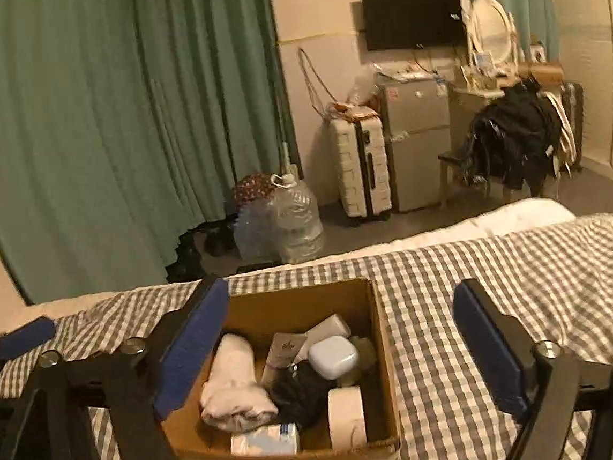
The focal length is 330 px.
(1) How far is the tape roll located at (346,419) from me, looking through this camera? Measure in mm. Leave out the unit.
Solution: 228
(2) Can I get the width of the white suitcase located at (358,141)? Measure in mm. Leave out the unit.
Solution: 285
(3) Longest visible extent of the small fridge located at (415,109)? Measure in mm. Leave out the unit.
Solution: 777
(4) Judging from the image, how far is the tape roll located at (346,419) from the white suitcase located at (358,141)? Measure in mm. Leave out the unit.
Solution: 1611
